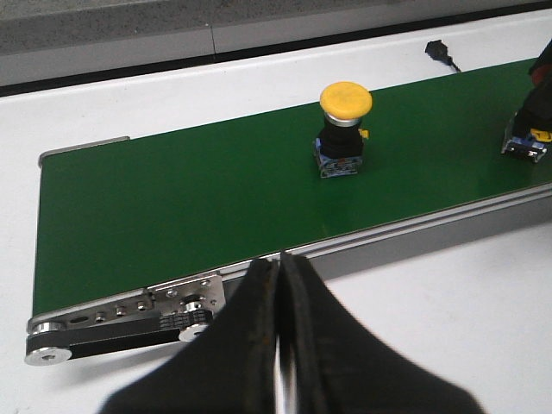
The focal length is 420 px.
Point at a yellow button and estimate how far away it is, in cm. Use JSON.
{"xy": [346, 99], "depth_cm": 30.4}
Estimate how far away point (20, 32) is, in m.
0.48
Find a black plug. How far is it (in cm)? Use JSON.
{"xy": [437, 51], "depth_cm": 56.6}
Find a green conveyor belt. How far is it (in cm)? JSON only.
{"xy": [150, 210], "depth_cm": 34.1}
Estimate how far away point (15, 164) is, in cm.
46.0
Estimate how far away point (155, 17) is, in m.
0.50
